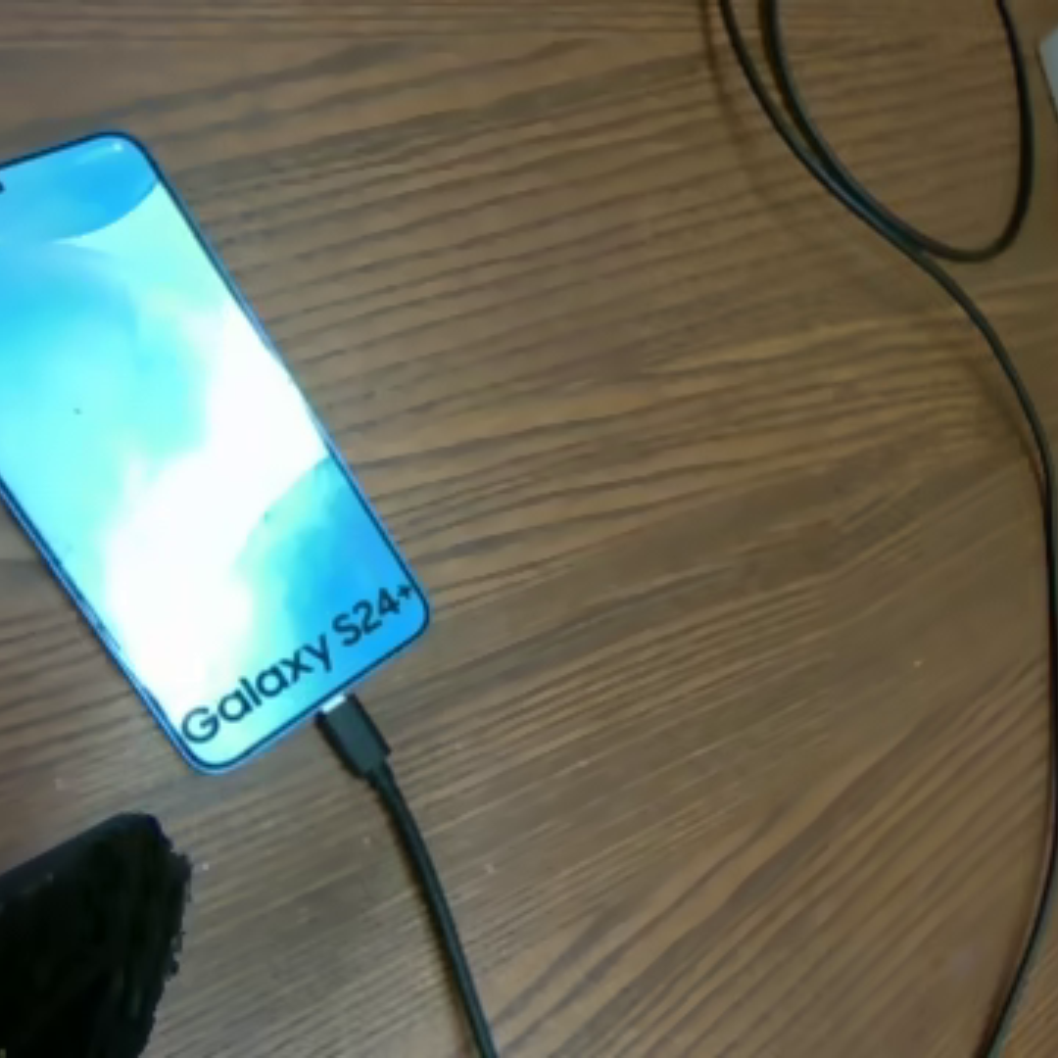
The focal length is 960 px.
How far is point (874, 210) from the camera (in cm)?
40.3
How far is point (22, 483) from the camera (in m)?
0.23
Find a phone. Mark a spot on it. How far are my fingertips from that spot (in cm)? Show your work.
Where the fingertips would meet: pixel (633, 868), depth: about 9.5 cm
Phone: pixel (127, 442), depth: about 24.3 cm
Ahead = object depth - fingertip depth = 24.3 - 9.5 = 14.8 cm
Right of the fingertips: about -13.0 cm
Down from the fingertips: about -5.6 cm
Distance = sqrt(ahead^2 + right^2 + down^2) = sqrt(14.8^2 + (-13.0)^2 + (-5.6)^2) = 20.5 cm
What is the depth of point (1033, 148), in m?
0.47
